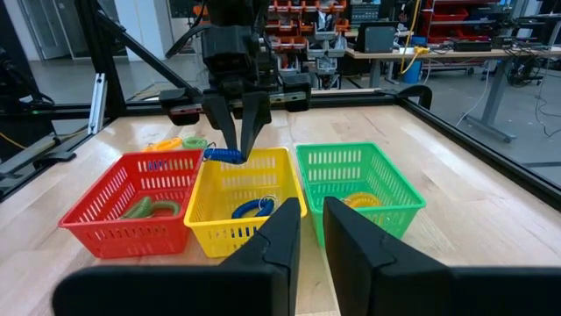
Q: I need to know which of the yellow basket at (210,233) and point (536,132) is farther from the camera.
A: point (536,132)
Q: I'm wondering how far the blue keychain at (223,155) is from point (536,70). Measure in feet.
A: about 16.2 feet
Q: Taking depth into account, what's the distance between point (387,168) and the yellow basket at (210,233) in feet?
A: about 0.7 feet
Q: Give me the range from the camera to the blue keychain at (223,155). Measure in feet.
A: about 1.0 feet
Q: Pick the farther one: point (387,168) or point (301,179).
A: point (301,179)
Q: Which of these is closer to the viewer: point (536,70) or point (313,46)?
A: point (313,46)
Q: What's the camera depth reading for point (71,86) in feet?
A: about 11.0 feet
